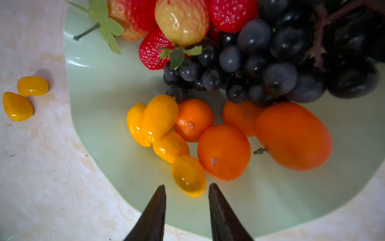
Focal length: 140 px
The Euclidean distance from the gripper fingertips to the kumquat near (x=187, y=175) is 1 cm.
